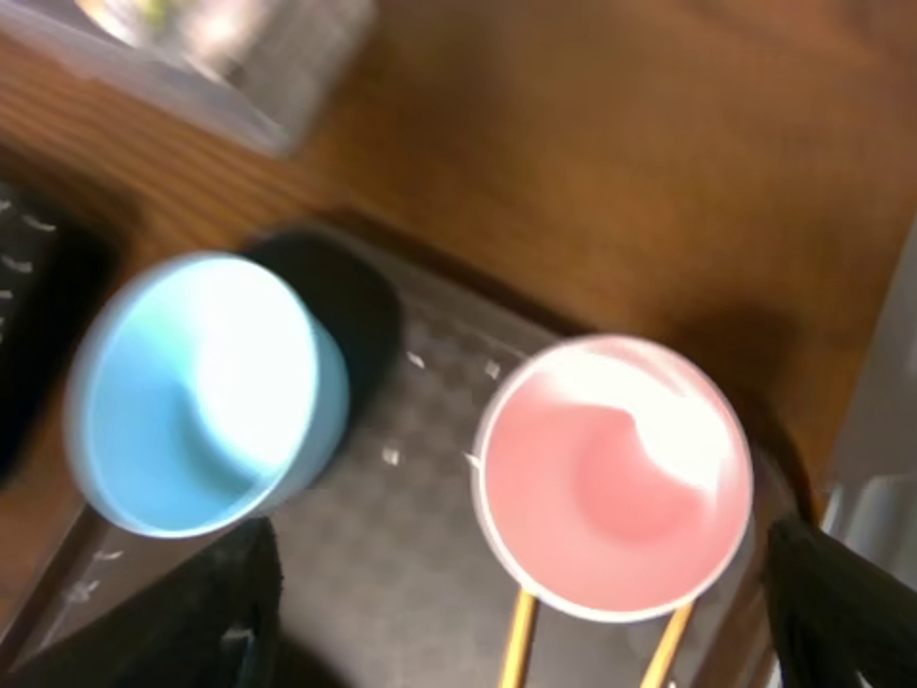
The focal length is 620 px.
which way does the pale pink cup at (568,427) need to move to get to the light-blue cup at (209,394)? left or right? left
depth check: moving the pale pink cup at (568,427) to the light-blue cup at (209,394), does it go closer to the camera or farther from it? farther
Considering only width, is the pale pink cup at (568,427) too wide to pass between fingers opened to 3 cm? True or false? True.
